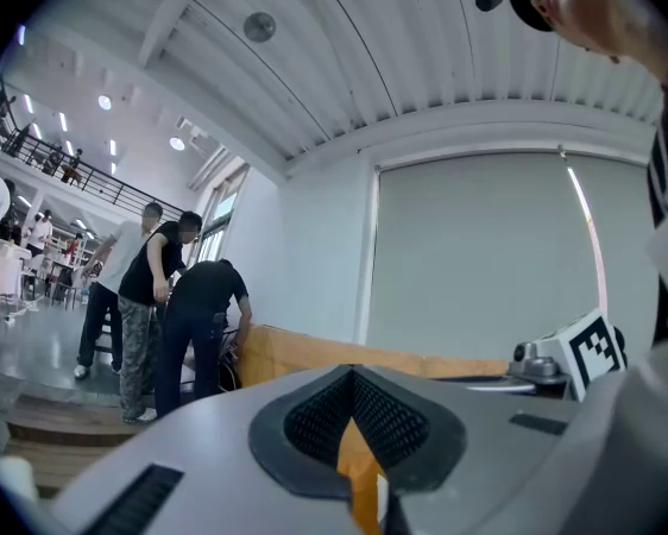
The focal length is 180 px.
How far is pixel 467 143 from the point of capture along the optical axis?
108.4cm

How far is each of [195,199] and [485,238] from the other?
24.548ft

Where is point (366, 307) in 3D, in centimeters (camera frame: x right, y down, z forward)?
(23.3, 28.7, 125.3)

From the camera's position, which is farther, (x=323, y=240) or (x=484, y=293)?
(x=323, y=240)

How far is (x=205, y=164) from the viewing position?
4539 millimetres

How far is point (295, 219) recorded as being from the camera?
177.2 cm

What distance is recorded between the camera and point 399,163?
4.804 ft

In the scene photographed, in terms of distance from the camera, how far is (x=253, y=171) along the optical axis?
294.8cm

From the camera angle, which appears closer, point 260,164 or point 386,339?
point 386,339

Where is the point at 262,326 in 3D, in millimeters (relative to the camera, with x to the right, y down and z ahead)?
(-641, 515, 1500)

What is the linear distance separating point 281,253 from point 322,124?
1.361 meters

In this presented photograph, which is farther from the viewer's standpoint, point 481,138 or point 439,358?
point 481,138

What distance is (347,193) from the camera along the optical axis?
58.95 inches

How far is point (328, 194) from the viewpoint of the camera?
1.621 m

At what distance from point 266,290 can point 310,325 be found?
2.141 ft

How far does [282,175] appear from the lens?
2.032 metres

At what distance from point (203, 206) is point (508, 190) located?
288.50 inches
